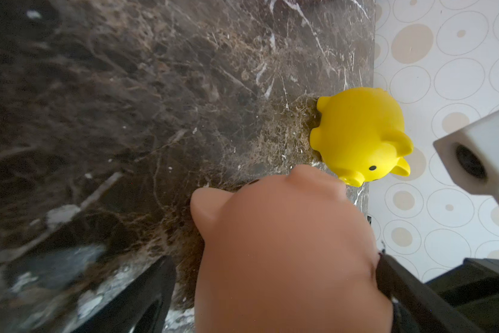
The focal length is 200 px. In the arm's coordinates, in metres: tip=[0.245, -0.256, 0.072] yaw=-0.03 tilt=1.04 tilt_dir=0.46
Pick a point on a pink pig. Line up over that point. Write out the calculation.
Pink pig: at (289, 262)
Where the gripper would land: (274, 266)
Offset right in the image ~ -0.009 m (as if seen from straight overhead; perspective puts the point's pixel right of the landing spot)
Offset up in the image ~ 0.011 m
Image right, in the arm's axes = (cos(yaw), sin(yaw)) = (cos(-0.03), sin(-0.03)) = (1.000, -0.030)
Image up, in the arm's axes = (-sin(yaw), cos(yaw)) = (0.030, 1.000)
Move = offset right * image right + offset up * image up = -0.009 * (1.000, -0.030) + 0.011 * (0.030, 1.000) = (-0.009, 0.011) m
Goal = tip + move = (0.245, -0.256) + (-0.009, 0.011) = (0.236, -0.245) m
Distance to move = sqrt((-0.009)**2 + 0.011**2) = 0.014 m
Already lined up (within 0.02 m)? 0.014 < 0.02, so yes
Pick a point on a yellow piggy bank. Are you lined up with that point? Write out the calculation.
Yellow piggy bank: at (359, 139)
Where the gripper would land: (274, 266)
Offset right in the image ~ 0.160 m
Offset up in the image ~ 0.057 m
Image right, in the arm's axes = (cos(yaw), sin(yaw)) = (cos(-0.03), sin(-0.03)) = (1.000, -0.030)
Image up, in the arm's axes = (-sin(yaw), cos(yaw)) = (0.030, 1.000)
Move = offset right * image right + offset up * image up = 0.160 * (1.000, -0.030) + 0.057 * (0.030, 1.000) = (0.162, 0.052) m
Goal = tip + move = (0.245, -0.256) + (0.162, 0.052) = (0.407, -0.204) m
Distance to move = sqrt(0.162**2 + 0.052**2) = 0.170 m
Lined up (within 0.02 m)? 0.170 >= 0.02, so no
